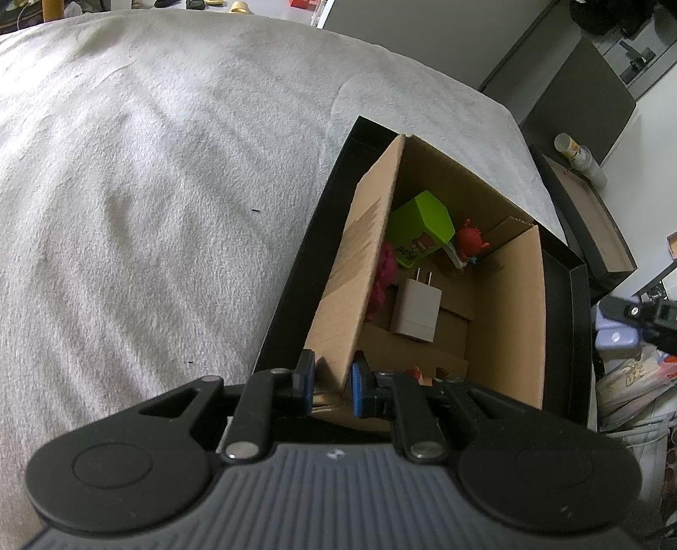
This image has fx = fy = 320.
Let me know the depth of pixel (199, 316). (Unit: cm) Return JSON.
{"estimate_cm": 20.9}
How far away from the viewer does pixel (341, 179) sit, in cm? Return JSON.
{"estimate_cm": 30.0}
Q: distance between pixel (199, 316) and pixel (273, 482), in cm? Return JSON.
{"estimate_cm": 18.3}
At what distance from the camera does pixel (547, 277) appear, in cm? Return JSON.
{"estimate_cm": 37.4}
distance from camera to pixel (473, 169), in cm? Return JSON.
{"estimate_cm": 41.5}
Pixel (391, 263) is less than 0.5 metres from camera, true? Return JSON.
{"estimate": true}
